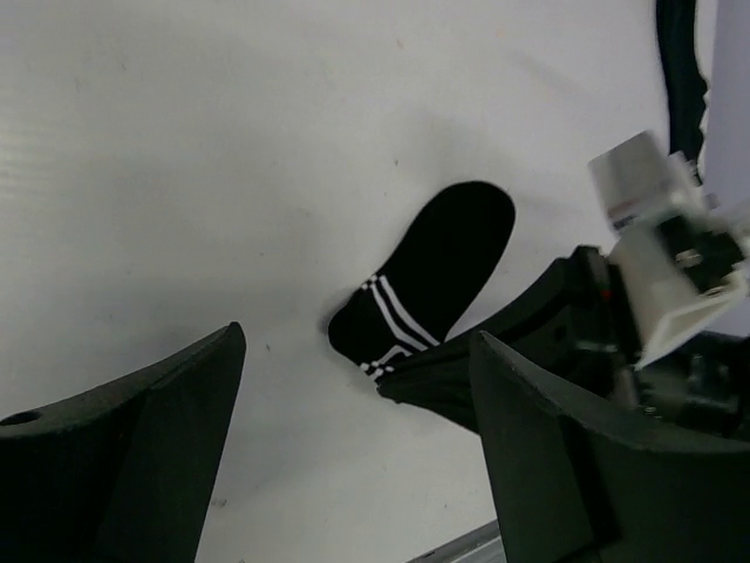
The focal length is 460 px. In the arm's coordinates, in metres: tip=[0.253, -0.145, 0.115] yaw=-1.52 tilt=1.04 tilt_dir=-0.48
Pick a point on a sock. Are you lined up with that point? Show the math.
Sock: pixel (404, 310)
Spot straight below the gripper: (224, 310)
Gap right in the picture ≈ 0.122 m
Gap up in the picture ≈ -0.006 m
Picture right, in the arm's axes = (cos(yaw), sin(yaw)) = (cos(-1.52), sin(-1.52)) = (0.051, -0.999)
Picture up, in the arm's axes = (-sin(yaw), cos(yaw)) = (0.999, 0.051)
Move = gap right · picture right + gap up · picture up = 0.122 · (0.051, -0.999) + (-0.006) · (0.999, 0.051) = (0.000, -0.122) m
New position = tip + move = (0.253, -0.145) + (0.000, -0.122) = (0.253, -0.267) m
Length of the move = √(0.000² + (-0.122)²) = 0.122 m
Lined up (within 0.02 m)? 0.122 ≥ 0.02, so no
